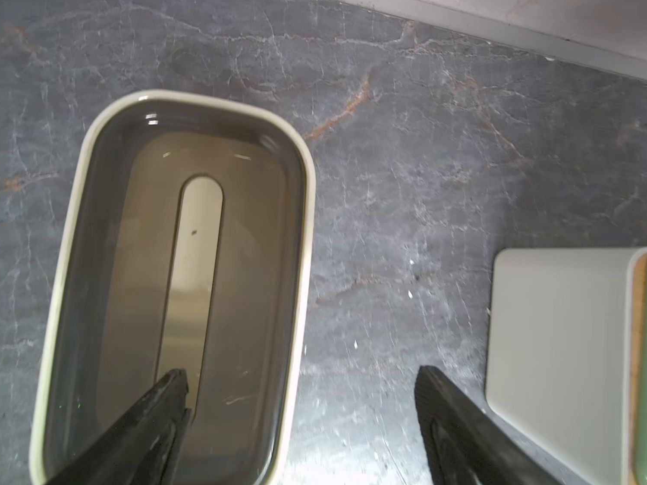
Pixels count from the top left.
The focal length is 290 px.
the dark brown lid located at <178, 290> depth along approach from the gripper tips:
0.053 metres
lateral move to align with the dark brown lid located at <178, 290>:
left 0.063 metres
